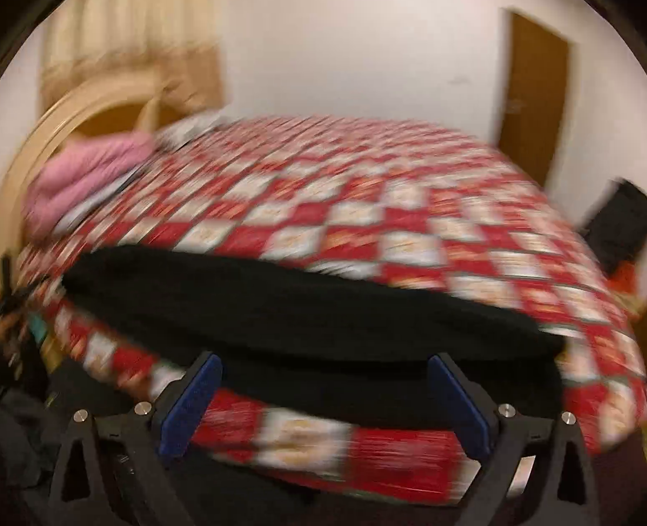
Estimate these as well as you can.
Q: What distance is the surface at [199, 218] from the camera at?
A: I'd say 49.1 centimeters.
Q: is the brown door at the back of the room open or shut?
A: looks shut
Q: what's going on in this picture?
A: a gripper with two blue-padded fingers is in front of a bed with a red and white checkered cover and a long piece of black fabric laid across it.
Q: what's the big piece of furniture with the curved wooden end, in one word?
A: bed
